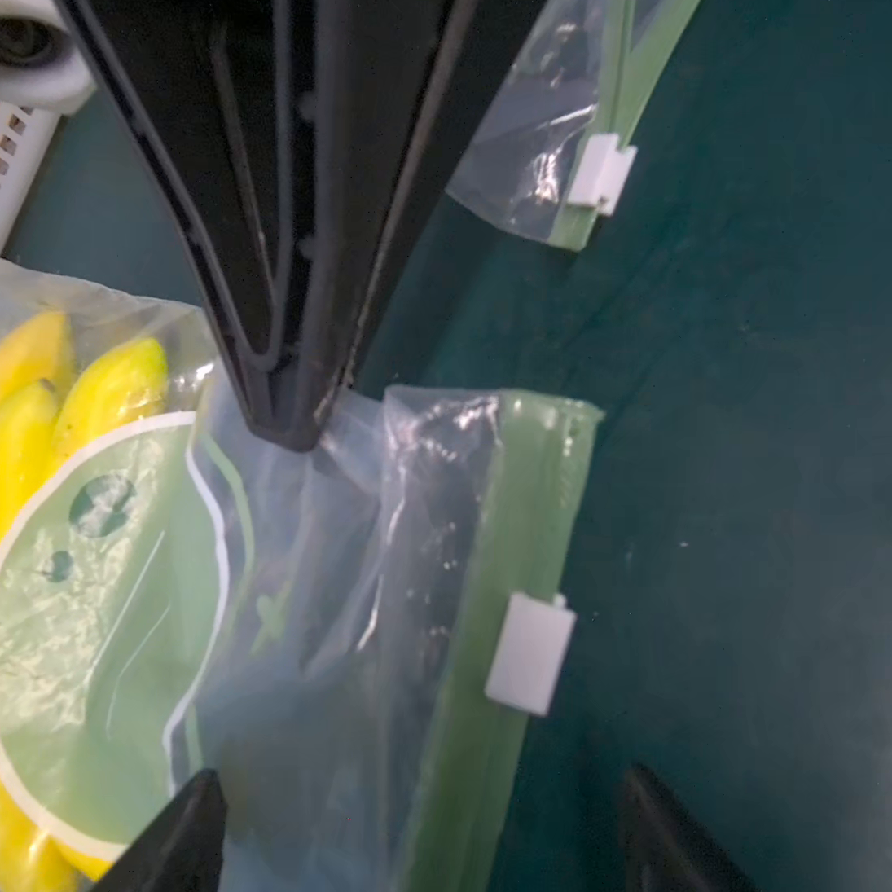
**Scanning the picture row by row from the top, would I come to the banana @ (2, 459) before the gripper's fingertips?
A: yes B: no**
A

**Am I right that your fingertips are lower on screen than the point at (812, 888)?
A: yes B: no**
B

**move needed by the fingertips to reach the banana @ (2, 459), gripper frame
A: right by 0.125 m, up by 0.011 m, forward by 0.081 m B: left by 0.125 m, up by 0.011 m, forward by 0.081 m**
B

